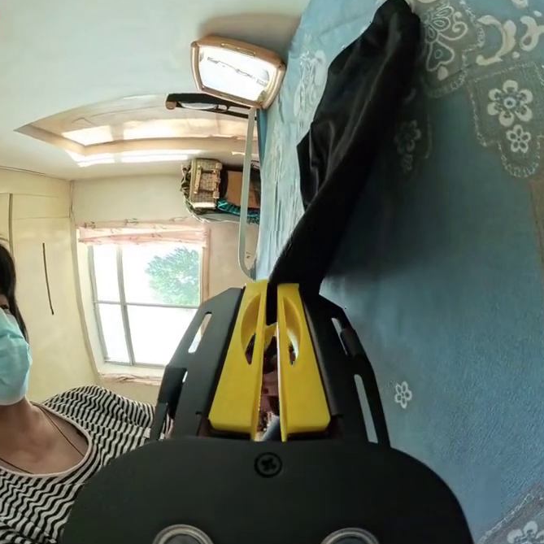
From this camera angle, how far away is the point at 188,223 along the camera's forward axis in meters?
2.342

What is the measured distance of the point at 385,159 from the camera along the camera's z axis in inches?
6.55

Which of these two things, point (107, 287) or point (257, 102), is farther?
point (107, 287)

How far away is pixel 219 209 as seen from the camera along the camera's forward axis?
6.650 ft

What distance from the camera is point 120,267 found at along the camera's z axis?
2.526 metres

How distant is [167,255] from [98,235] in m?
0.908

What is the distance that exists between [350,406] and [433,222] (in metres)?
0.122

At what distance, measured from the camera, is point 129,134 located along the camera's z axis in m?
1.270

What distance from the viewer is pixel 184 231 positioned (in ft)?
7.700

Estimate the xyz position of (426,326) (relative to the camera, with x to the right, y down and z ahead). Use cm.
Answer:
(9.7, 3.3, 12.1)

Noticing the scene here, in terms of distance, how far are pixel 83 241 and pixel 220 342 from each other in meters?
3.148

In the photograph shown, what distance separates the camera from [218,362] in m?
0.073

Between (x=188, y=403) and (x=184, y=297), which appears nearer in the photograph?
(x=188, y=403)

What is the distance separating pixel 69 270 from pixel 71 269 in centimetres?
3.6

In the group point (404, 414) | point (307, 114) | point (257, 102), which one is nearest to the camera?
point (404, 414)

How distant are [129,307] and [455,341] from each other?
10.886 ft

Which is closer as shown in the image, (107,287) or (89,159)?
(89,159)

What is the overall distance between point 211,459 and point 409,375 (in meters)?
0.141

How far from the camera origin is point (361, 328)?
19.6 cm

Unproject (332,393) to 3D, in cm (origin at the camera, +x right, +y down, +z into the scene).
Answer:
(1.9, 3.8, 6.4)

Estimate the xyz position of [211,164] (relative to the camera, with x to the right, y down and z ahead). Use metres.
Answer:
(-0.493, -0.880, 1.718)

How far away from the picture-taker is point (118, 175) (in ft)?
6.884

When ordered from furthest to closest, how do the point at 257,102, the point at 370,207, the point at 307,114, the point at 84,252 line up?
the point at 84,252 > the point at 257,102 > the point at 307,114 > the point at 370,207
